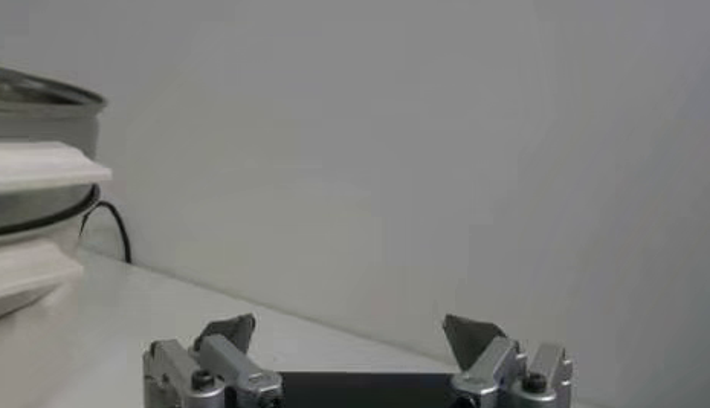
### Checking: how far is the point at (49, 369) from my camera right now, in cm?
The camera is 35 cm from the point at (49, 369).

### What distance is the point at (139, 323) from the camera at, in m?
About 0.50 m from the camera.

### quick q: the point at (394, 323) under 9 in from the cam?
No

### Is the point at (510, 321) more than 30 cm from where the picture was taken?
Yes

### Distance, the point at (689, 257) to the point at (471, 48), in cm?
About 29 cm apart.

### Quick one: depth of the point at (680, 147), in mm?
The point at (680, 147) sits about 486 mm away.

